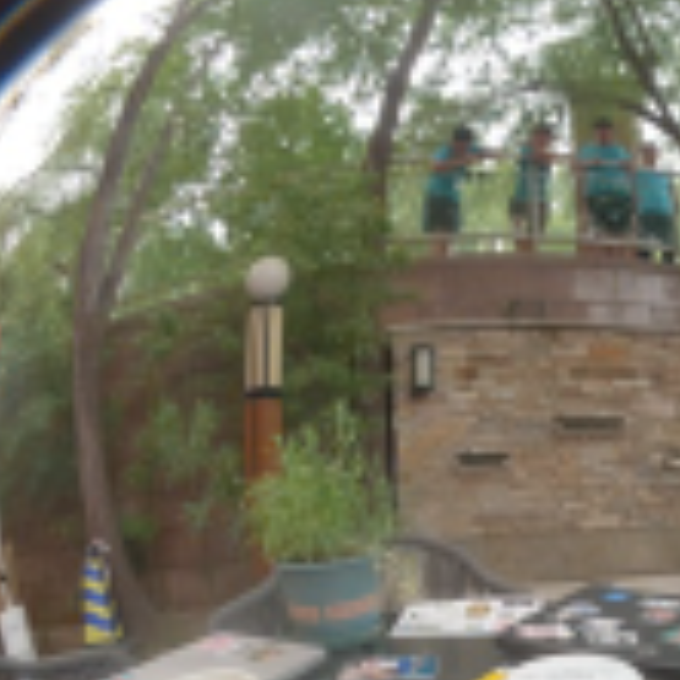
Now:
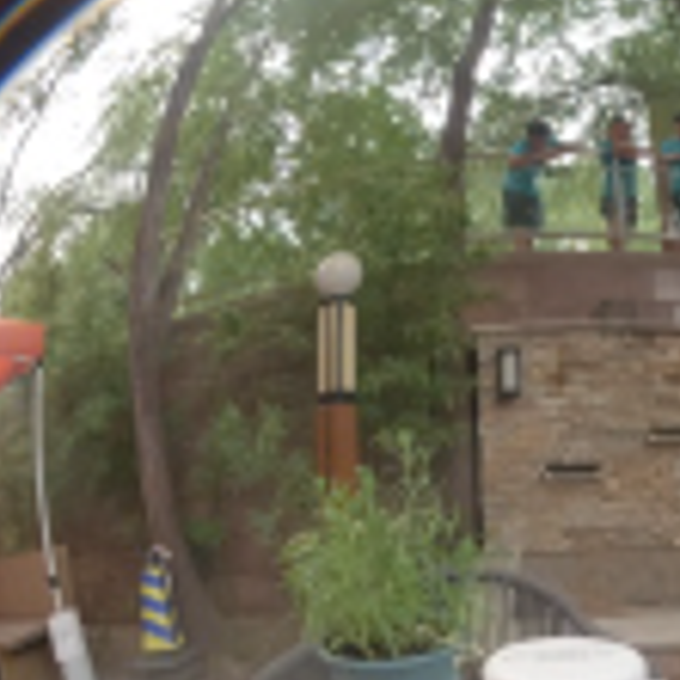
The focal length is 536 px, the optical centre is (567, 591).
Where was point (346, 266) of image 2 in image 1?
[276, 268]
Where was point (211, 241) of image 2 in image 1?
[144, 243]
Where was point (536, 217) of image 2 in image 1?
[455, 219]
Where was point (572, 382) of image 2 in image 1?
[481, 377]
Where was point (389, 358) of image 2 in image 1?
[311, 356]
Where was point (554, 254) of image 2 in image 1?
[470, 256]
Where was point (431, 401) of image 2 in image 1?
[350, 396]
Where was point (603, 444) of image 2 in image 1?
[511, 434]
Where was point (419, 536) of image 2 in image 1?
[349, 475]
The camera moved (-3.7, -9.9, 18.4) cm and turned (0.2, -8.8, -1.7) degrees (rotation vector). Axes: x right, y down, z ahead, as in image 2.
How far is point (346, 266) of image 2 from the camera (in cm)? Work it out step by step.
In image 1: (276, 268)
Lens distortion: too large to triangulate
Estimated depth ≈ 198.6 cm
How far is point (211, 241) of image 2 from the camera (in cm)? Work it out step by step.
In image 1: (144, 243)
Lens distortion: too large to triangulate
Estimated depth ≈ 215.5 cm
